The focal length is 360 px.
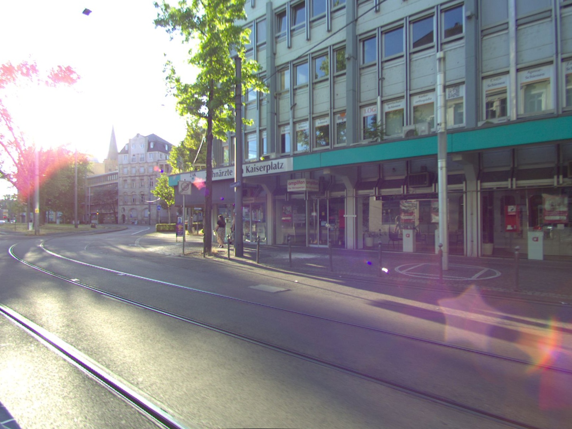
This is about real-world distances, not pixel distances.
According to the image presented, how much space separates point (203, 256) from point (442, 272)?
11.0 meters

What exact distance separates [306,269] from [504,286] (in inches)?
231

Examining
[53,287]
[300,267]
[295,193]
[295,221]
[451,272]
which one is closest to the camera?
[53,287]

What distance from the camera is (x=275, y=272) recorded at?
1193cm

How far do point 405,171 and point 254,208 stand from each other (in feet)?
26.6

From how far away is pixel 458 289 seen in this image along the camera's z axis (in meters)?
8.91

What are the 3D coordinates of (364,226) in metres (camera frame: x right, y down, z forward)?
(3.50, 0.52, 16.20)

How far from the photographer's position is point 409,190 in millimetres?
13947

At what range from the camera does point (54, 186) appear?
50209 millimetres

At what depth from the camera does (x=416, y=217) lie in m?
14.3

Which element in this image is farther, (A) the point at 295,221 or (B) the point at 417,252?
(A) the point at 295,221

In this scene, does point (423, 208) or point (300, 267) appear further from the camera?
point (423, 208)

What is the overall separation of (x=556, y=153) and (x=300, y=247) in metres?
12.1

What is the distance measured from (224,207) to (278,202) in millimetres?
2779

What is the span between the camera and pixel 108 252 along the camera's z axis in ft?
68.4

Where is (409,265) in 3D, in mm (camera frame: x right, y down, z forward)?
(4336, 1739, 12899)

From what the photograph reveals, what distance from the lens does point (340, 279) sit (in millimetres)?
10618

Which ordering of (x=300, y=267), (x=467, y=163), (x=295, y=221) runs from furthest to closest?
(x=295, y=221) > (x=300, y=267) > (x=467, y=163)

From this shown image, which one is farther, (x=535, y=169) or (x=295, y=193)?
(x=295, y=193)

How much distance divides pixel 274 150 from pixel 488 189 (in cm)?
996

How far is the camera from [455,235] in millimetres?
19487

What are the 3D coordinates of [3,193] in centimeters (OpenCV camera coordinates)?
(-4089, -297, 4892)

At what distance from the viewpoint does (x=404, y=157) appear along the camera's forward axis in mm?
11883
